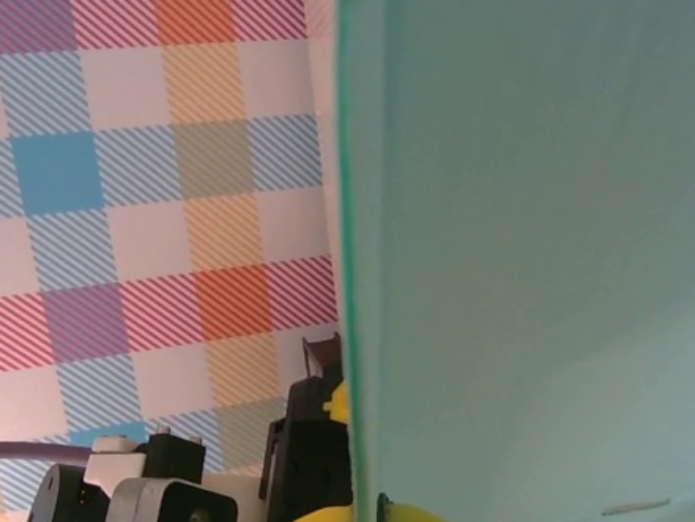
1. Estimate depth: the spot at column 139, row 267. (Unit: cm)
73.9
2. What depth does the camera see the spot at column 144, row 224 at? (Unit: cm)
73.6
3. Is the camera more than 40 centimetres away from the spot at column 295, row 248?
yes
4. How distant is the spot at column 295, row 248 from the spot at column 44, row 333? (Unit: cm)
31.0
5. Between the spot at column 309, row 259 and the spot at column 182, row 57, what's the distance? (Unit: cm)
27.6
